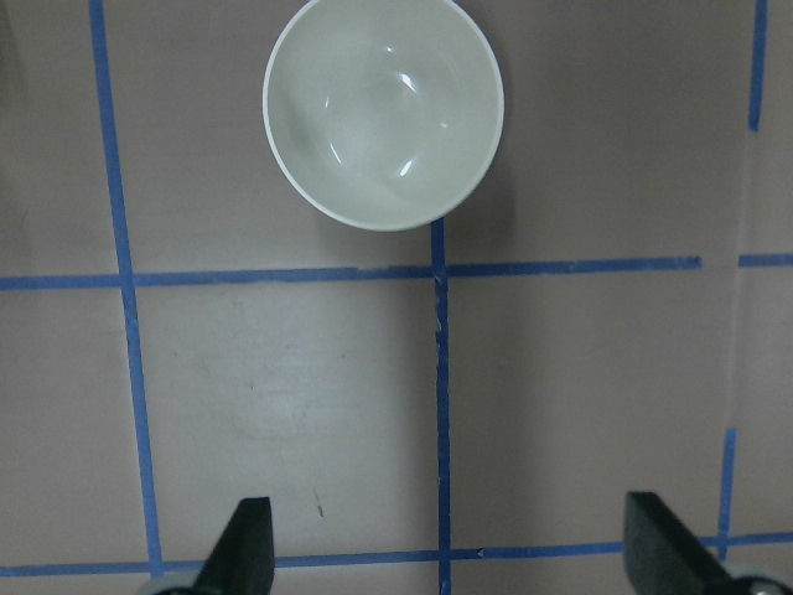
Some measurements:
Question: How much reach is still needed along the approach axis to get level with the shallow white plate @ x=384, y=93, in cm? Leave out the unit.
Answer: 28.5

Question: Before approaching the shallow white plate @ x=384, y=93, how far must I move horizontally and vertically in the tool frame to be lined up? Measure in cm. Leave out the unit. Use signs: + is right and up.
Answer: -2.6, 17.8

